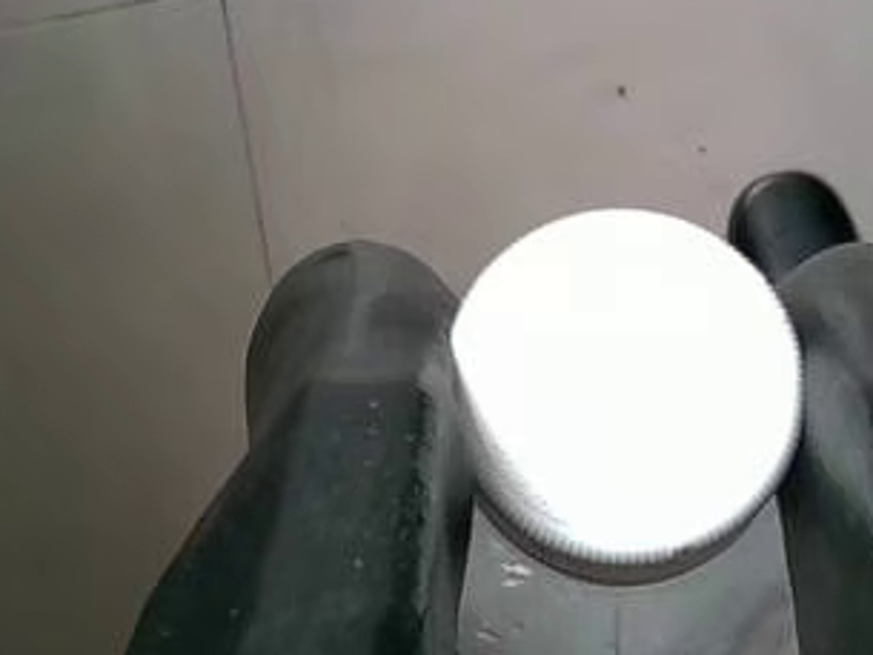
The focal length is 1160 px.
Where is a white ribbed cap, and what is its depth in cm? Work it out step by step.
Pixel: (622, 344)
Edges: (596, 214), (672, 569)
Apparent span = √((672 − 596)² + (569 − 214)²) = 363 px
True span ≈ 2.9 cm
Depth = focal length × true span ÷ apparent span = 1160 × 2.9 ÷ 363 = 9.3 cm
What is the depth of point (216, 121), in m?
0.689
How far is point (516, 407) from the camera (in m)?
0.085
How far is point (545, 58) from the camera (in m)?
0.653
